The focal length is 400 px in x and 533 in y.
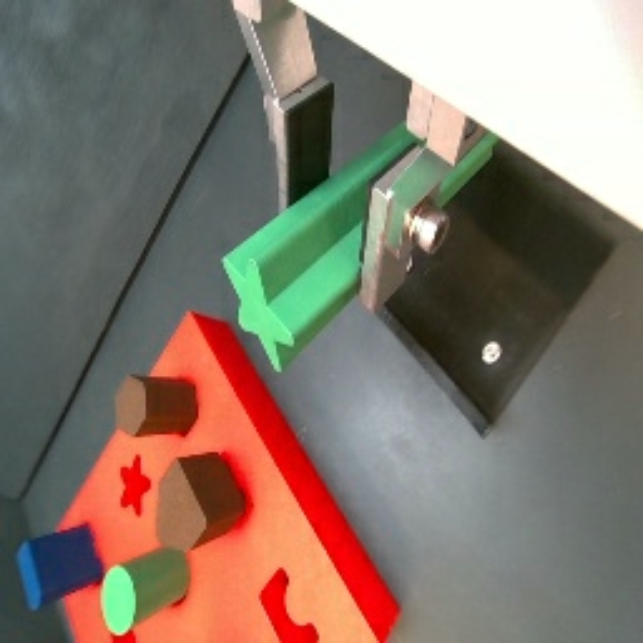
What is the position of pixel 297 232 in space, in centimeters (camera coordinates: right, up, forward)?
(-0.5, 2.3, 13.2)

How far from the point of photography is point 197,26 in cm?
36.3

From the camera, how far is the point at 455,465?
0.27 metres

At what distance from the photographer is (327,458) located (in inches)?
12.22

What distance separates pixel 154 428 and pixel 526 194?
27.0cm

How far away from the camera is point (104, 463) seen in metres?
0.35

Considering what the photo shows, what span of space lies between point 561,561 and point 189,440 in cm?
26.2

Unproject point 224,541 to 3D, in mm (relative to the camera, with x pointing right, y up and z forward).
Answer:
(-65, -118, 285)

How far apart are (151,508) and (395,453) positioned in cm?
19.8

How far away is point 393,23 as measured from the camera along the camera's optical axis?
0.07 meters

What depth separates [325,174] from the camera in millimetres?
156

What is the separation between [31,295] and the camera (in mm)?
403

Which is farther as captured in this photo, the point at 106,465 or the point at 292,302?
the point at 106,465

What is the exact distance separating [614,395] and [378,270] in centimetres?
20.1

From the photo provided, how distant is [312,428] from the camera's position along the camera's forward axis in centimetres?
31.8

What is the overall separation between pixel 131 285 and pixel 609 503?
0.44 meters

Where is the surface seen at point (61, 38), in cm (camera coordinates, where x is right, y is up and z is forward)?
(-22.3, 19.0, 34.5)

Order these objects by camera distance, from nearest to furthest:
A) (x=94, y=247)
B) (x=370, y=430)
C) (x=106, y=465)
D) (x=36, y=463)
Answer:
1. (x=370, y=430)
2. (x=106, y=465)
3. (x=94, y=247)
4. (x=36, y=463)

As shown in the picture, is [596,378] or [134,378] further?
[134,378]

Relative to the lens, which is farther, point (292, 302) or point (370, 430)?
point (370, 430)

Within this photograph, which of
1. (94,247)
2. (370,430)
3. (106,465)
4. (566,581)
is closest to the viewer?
(566,581)

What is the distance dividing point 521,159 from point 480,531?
0.19 meters

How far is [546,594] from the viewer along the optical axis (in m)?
0.24
